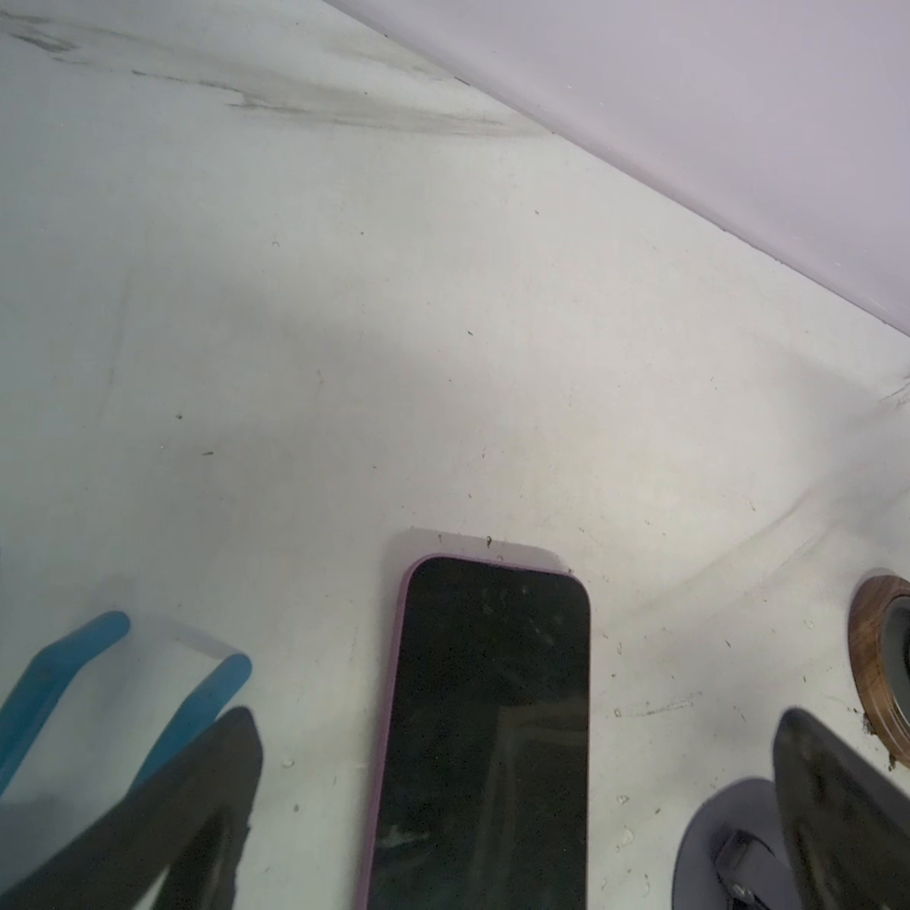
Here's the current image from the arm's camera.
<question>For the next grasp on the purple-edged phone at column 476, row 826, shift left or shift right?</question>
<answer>Left.</answer>
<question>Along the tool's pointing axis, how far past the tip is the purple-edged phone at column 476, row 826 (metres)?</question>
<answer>0.027 metres.</answer>
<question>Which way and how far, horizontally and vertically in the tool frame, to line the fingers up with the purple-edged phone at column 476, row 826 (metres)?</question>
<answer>Left 0.014 metres / down 0.077 metres.</answer>
